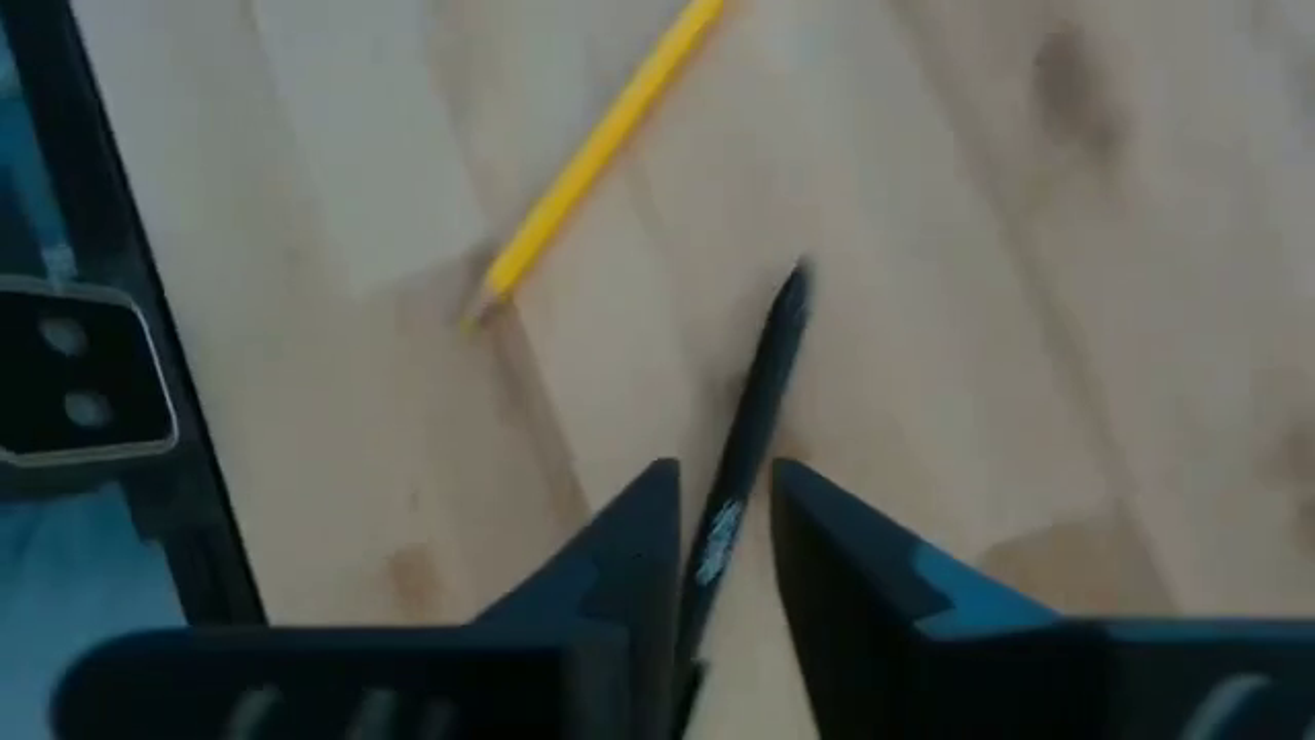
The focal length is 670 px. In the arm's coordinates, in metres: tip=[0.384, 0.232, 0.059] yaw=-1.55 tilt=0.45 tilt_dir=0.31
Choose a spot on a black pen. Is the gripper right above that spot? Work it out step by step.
Black pen: at (744, 422)
Where the gripper would land: (743, 462)
Error right in the picture ≈ 0.000 m
Error up in the picture ≈ 0.010 m
Picture right, in the arm's axes = (cos(yaw), sin(yaw)) = (cos(-1.55), sin(-1.55)) = (0.021, -1.000)
Picture up, in the arm's axes = (-sin(yaw), cos(yaw)) = (1.000, 0.021)
Move = error right × picture right + error up × picture up = 0.000 × (0.021, -1.000) + 0.010 × (1.000, 0.021) = (0.010, 0.000) m
Target = tip + move = (0.384, 0.232) + (0.010, 0.000) = (0.394, 0.232) m
Length of the move = √(0.010² + 0.000²) = 0.010 m
Lined up (within 0.02 m)? 0.010 < 0.02, so yes
